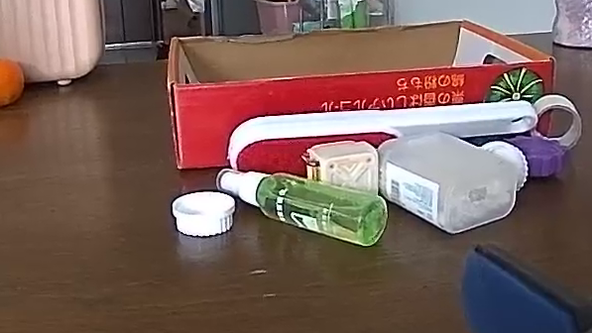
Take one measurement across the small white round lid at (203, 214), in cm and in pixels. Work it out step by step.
Physical span ≈ 4.0 cm
Edge pixels: (173, 214), (234, 214)
Apparent span = 234 − 173 = 61 px
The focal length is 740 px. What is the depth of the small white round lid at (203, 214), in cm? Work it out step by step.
Depth = focal length × physical span / apparent span = 740 × 4.0 / 61 = 48.5 cm
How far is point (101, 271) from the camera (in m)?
0.426
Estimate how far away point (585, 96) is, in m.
0.723
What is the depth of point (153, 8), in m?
5.182
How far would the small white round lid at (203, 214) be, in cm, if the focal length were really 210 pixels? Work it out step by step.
Depth = focal length × physical span / apparent span = 210 × 4.0 / 61 = 13.8 cm
